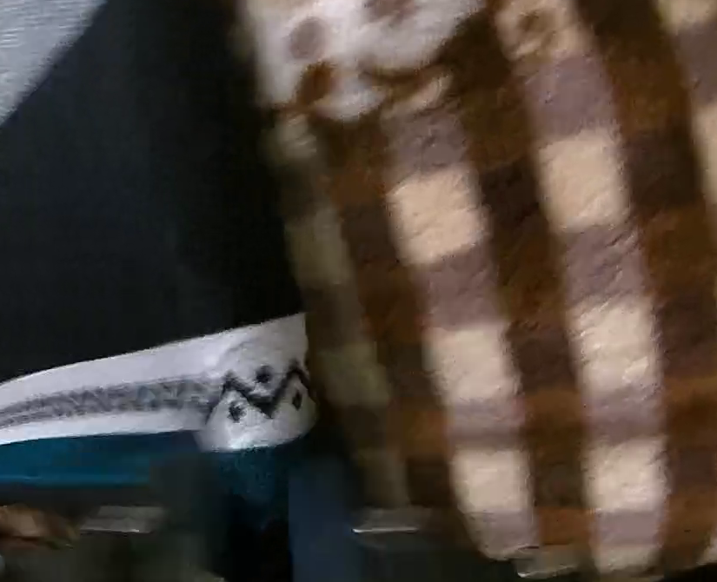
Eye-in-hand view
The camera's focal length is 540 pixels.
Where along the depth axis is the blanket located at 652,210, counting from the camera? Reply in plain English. The camera sees the blanket located at 652,210 at a depth of 97 mm.
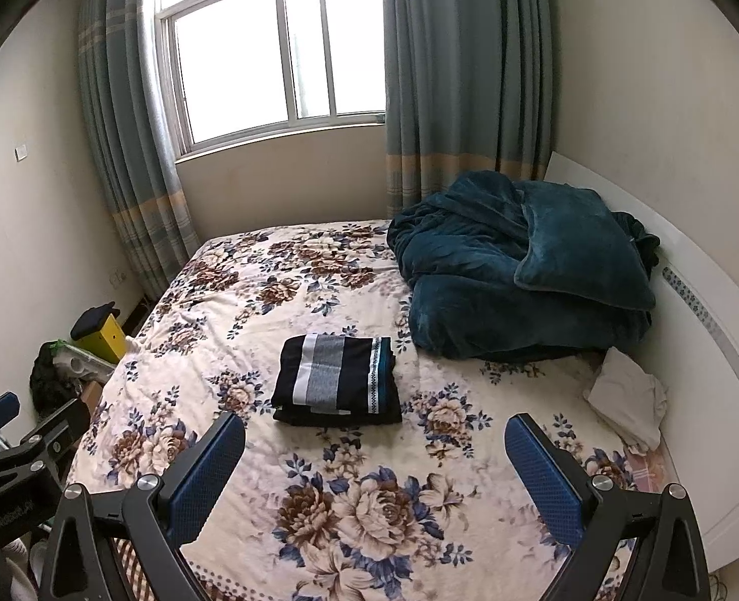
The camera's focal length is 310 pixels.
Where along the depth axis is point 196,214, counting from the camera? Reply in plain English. The camera sees point 196,214 at a depth of 1659 mm.
